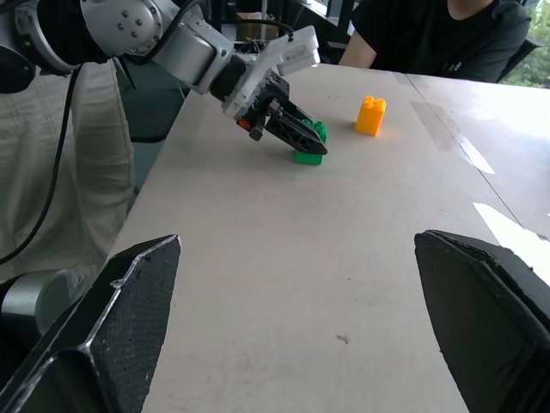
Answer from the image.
In terms of distance from the camera, does the point at (158, 187) exceed the green cube at pixel (308, 159)? Return a boolean.
False

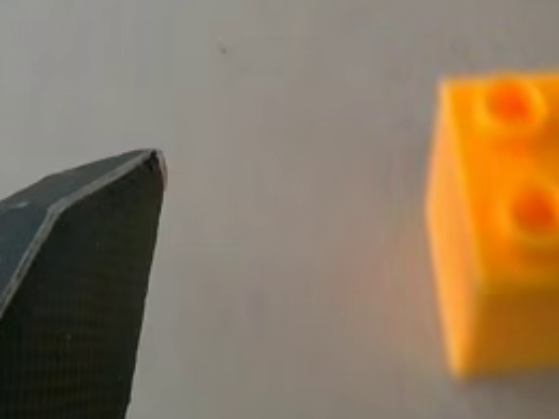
In terms of distance from the camera, does the point at (261, 306) exceed the point at (536, 215)? Return a boolean.
True

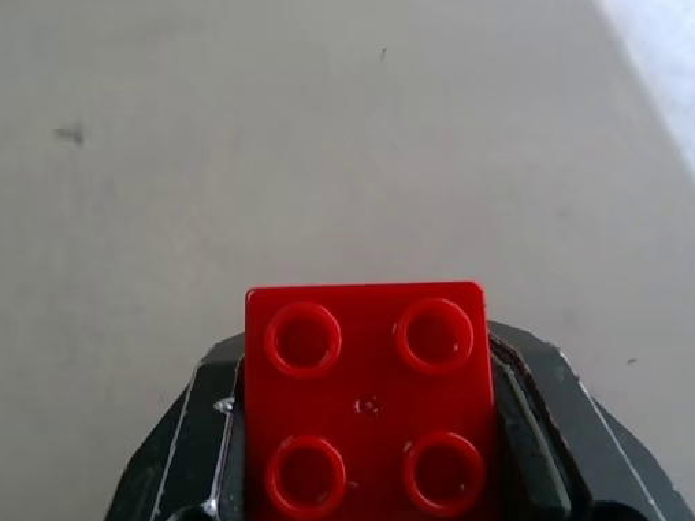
In terms of distance from the camera, does the point at (654, 200) exceed the point at (357, 357)? Return a boolean.
True

